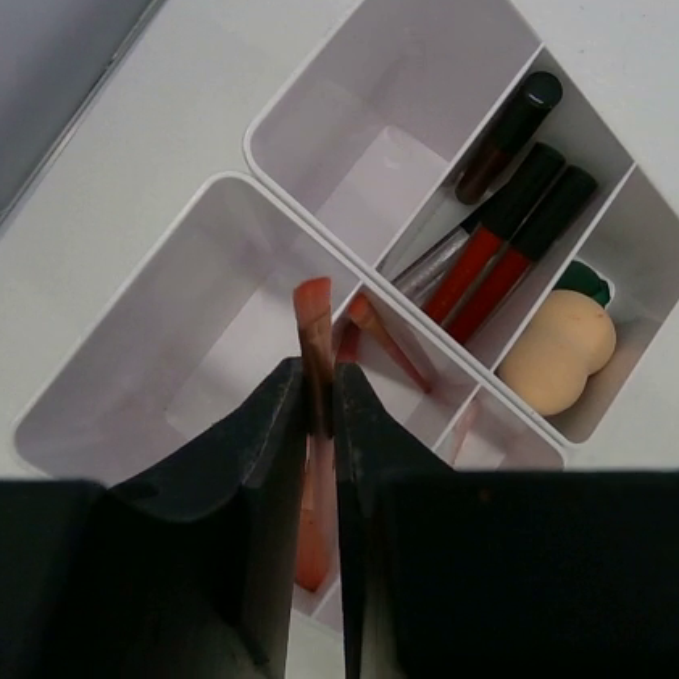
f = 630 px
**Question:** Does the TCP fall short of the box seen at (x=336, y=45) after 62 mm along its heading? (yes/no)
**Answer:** yes

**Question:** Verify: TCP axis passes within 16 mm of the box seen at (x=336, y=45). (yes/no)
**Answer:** no

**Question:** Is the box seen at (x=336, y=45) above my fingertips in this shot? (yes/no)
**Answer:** yes

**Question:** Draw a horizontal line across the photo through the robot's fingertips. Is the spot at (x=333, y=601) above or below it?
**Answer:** below

